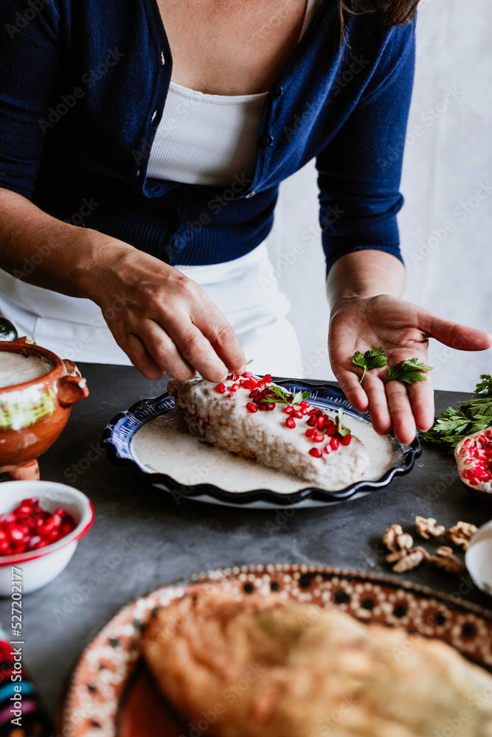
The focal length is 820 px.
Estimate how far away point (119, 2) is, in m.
0.920
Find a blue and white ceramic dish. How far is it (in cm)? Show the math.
Position in the image: (252, 497)
Edge pixels: (104, 444), (411, 466)
Size in the image = sqrt((411 - 104)**2 + (466 - 444)**2) = 308 px
Physical size ~ 29.0 cm
Depth = focal length * physical size / size in the image = 820 * 29.0 / 308 = 77.2 cm
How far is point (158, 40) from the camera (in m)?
0.924
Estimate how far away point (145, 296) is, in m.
0.792
